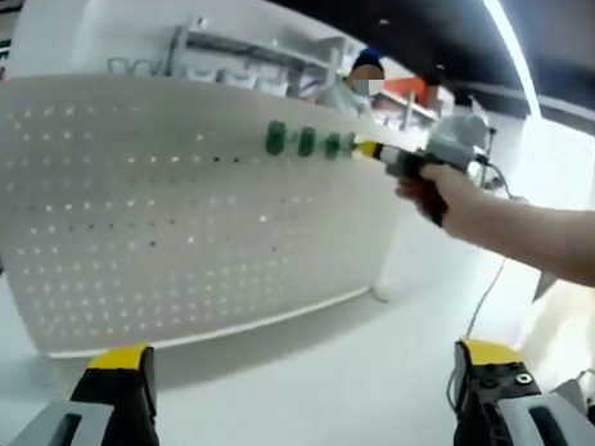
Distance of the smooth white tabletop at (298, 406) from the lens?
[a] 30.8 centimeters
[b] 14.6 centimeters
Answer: a
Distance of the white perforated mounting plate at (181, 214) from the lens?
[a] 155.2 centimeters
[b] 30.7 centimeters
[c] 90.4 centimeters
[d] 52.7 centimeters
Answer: b
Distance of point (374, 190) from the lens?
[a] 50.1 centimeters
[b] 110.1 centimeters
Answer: a
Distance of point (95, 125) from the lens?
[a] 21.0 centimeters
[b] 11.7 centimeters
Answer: a
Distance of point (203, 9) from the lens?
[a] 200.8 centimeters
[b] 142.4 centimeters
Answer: a
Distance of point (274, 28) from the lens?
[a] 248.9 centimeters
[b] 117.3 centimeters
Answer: a
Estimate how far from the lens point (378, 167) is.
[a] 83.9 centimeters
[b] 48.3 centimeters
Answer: b
